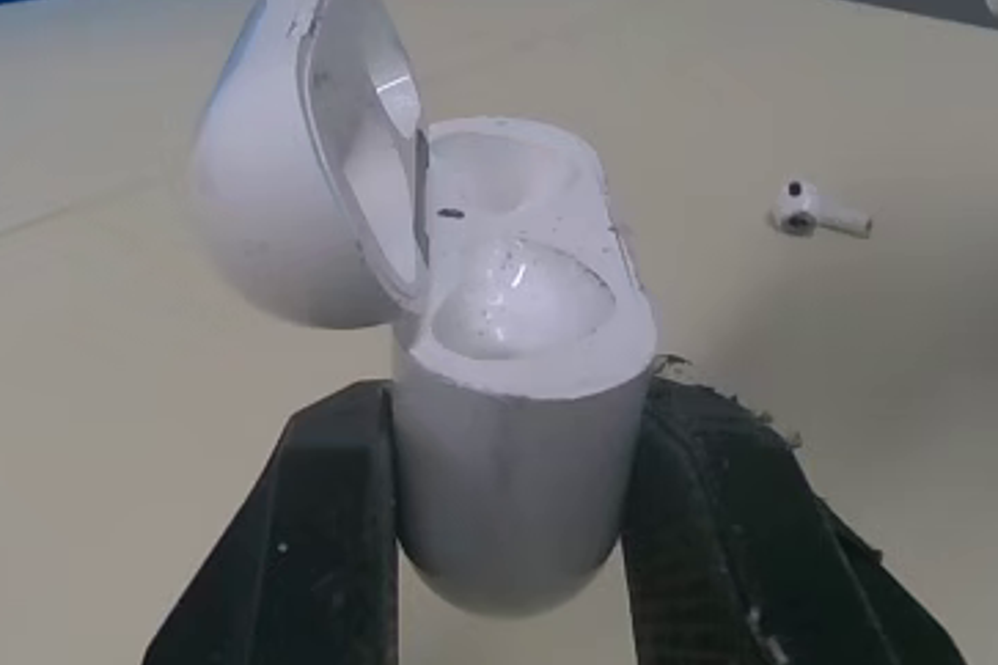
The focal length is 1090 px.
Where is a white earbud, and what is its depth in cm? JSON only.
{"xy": [801, 210], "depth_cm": 33.5}
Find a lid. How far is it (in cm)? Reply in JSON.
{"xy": [306, 163], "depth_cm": 8.3}
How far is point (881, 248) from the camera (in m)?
0.330
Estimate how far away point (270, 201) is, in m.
0.084
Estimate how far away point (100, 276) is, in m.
0.295
